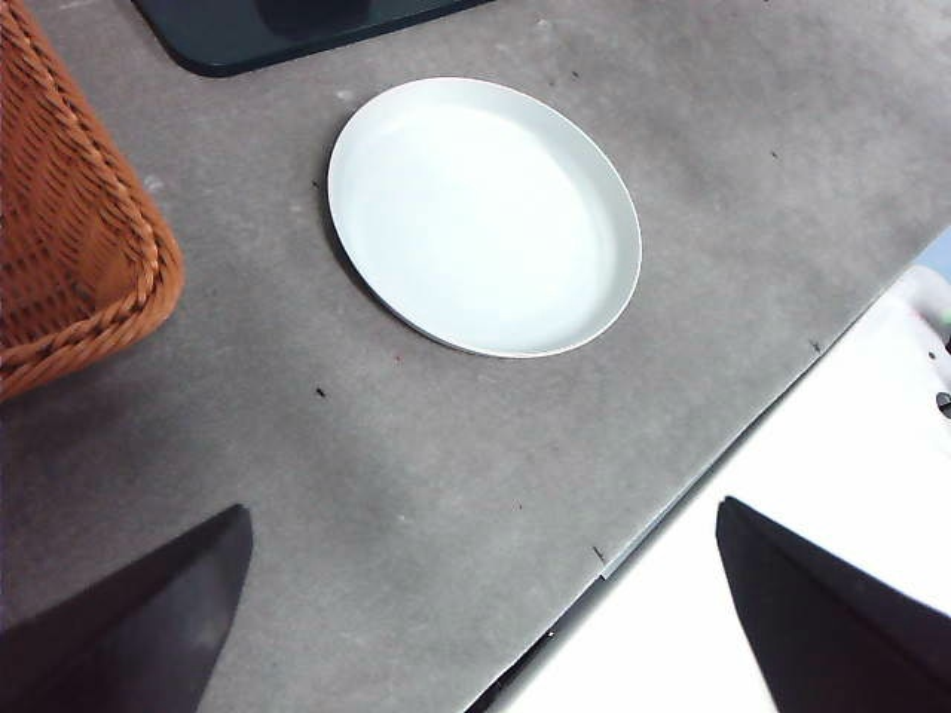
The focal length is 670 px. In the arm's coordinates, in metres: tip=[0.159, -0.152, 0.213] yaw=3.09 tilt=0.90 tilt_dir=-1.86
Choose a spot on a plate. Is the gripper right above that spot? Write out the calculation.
Plate: at (483, 214)
Spot straight below the gripper: (362, 645)
Offset right in the image: about 0.049 m
Offset up in the image: about 0.234 m
Image right, in the arm's axes = (cos(yaw), sin(yaw)) = (cos(3.09), sin(3.09)) = (-0.999, 0.052)
Image up, in the arm's axes = (-sin(yaw), cos(yaw)) = (-0.052, -0.999)
Move = offset right * image right + offset up * image up = 0.049 * (-0.999, 0.052) + 0.234 * (-0.052, -0.999) = (-0.061, -0.231) m
Goal = tip + move = (0.159, -0.152) + (-0.061, -0.231) = (0.098, -0.383) m
Length of the move = sqrt((-0.061)^2 + (-0.231)^2) = 0.239 m
Lined up (within 0.02 m)? 0.239 >= 0.02, so no
